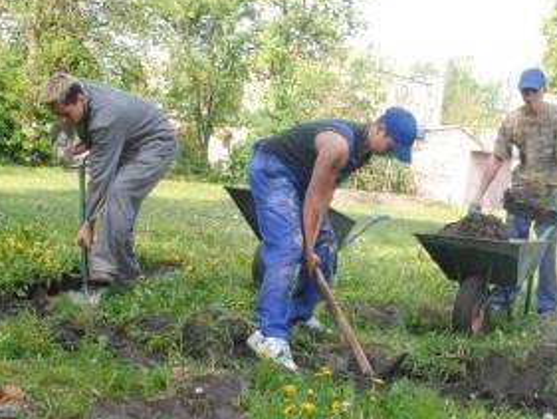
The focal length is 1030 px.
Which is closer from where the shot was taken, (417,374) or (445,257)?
(417,374)

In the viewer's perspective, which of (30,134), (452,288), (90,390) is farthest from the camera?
(30,134)

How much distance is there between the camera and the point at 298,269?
5832 mm

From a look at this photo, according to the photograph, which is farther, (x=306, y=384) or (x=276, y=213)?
(x=276, y=213)

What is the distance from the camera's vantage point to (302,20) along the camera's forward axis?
37937 millimetres

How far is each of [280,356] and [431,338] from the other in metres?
1.16

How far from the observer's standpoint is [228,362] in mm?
4961

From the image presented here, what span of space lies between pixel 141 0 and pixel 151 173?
2355cm

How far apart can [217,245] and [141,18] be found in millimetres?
20463

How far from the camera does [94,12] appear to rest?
28.2m

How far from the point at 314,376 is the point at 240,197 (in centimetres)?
259

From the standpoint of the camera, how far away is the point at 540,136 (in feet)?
24.4

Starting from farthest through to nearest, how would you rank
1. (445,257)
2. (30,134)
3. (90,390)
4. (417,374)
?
1. (30,134)
2. (445,257)
3. (417,374)
4. (90,390)

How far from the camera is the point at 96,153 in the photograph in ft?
21.9

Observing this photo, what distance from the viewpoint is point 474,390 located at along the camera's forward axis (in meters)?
4.72

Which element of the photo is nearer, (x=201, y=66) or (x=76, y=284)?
(x=76, y=284)

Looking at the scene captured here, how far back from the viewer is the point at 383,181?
31.5 meters

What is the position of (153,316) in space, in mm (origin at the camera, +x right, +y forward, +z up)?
(-671, 5647, -583)

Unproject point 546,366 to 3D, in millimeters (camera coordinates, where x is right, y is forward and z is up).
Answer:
(1244, 4652, -728)

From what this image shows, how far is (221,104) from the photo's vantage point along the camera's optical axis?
3253cm

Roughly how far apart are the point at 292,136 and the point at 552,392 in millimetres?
1963

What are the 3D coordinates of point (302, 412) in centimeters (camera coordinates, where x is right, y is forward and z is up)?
(9, 390, -77)

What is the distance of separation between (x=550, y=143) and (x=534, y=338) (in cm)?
201
